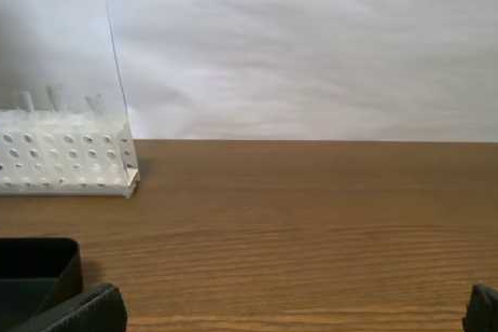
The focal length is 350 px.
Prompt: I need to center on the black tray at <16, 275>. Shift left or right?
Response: It's left for the black tray at <16, 275>.

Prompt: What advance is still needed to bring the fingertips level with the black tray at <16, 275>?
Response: The black tray at <16, 275>: 14.4 cm.

